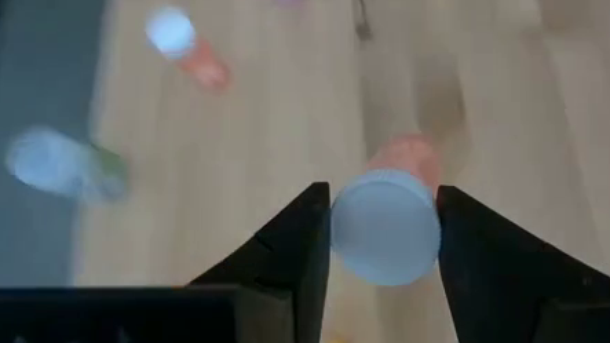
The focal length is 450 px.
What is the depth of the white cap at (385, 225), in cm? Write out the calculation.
Physical size: about 2.4 cm
Opposite edges: (385, 170), (385, 284)
Size in the image = 284 - 170 = 114 px
Depth = focal length * physical size / size in the image = 450 * 2.4 / 114 = 9.5 cm
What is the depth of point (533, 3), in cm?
47.6
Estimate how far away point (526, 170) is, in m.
0.414
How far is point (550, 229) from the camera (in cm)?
39.2
